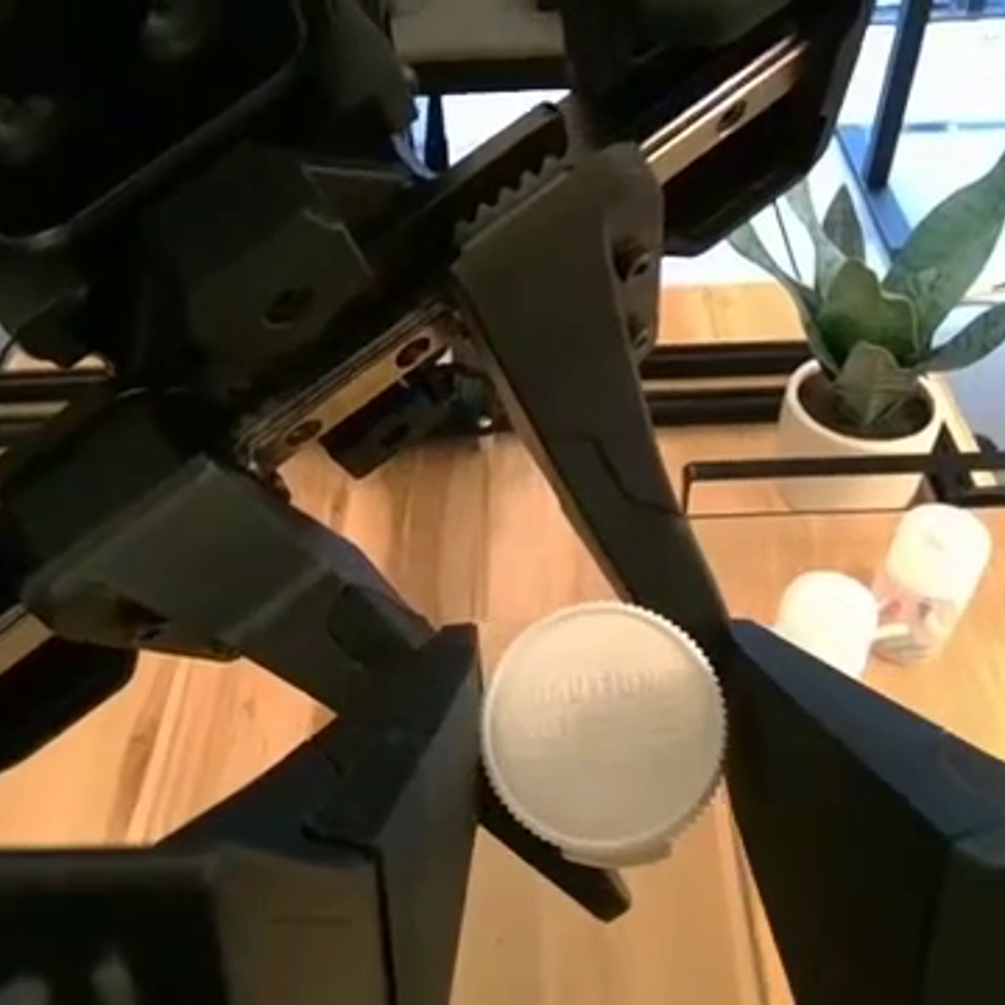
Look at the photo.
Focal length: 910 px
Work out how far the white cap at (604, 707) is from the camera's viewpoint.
Approximately 97 millimetres.
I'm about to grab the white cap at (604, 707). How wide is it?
Approximately 26 millimetres.
